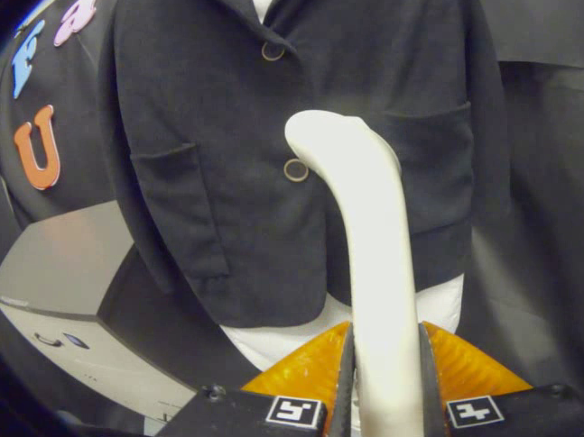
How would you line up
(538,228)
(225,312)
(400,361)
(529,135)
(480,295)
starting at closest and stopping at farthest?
(400,361)
(225,312)
(529,135)
(538,228)
(480,295)

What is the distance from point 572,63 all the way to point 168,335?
0.80 metres

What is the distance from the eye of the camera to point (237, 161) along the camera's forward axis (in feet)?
0.84

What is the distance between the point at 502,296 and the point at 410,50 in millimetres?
835

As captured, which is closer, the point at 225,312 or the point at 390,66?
the point at 390,66

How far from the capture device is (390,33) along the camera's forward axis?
209mm

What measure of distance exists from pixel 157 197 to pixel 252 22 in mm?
198

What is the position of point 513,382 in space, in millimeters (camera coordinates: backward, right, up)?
(-63, 68, -69)

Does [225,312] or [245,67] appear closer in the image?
[245,67]

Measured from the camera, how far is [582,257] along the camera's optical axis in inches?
13.70

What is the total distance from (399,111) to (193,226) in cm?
23.7

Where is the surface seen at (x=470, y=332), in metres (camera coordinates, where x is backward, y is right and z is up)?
(-0.880, 0.642, -0.528)

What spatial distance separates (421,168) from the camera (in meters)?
0.26

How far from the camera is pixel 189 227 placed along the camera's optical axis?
0.28 meters

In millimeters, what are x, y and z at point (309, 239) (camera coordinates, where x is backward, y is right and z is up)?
(-287, 16, -23)

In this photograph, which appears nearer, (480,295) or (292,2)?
(292,2)

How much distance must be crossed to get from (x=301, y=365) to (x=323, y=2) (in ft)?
1.00

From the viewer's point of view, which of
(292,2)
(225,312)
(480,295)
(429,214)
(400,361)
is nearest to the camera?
(400,361)

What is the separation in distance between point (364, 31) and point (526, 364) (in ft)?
3.62

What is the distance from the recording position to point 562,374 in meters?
0.45

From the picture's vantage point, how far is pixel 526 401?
1.81 inches

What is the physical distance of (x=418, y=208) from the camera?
277 mm

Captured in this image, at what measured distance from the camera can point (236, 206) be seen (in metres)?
0.28
